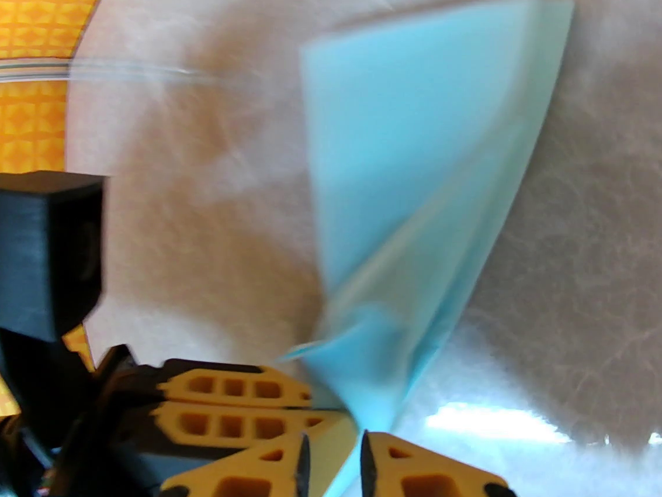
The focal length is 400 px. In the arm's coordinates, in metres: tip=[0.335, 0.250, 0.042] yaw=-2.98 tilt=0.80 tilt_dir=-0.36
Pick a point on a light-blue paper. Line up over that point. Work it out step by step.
Light-blue paper: at (426, 111)
Spot straight below the gripper: (416, 379)
Offset right in the picture ≈ 0.002 m
Offset up in the picture ≈ 0.084 m
Picture right, in the arm's axes = (cos(yaw), sin(yaw)) = (cos(-2.98), sin(-2.98)) = (-0.987, -0.161)
Picture up, in the arm's axes = (-sin(yaw), cos(yaw)) = (0.161, -0.987)
Move = offset right × picture right + offset up × picture up = 0.002 × (-0.987, -0.161) + 0.084 × (0.161, -0.987) = (0.012, -0.083) m
Goal = tip + move = (0.335, 0.250) + (0.012, -0.083) = (0.347, 0.167) m
Length of the move = √(0.012² + (-0.083)²) = 0.084 m
Lined up already (within 0.02 m)? 0.084 ≥ 0.02, so no
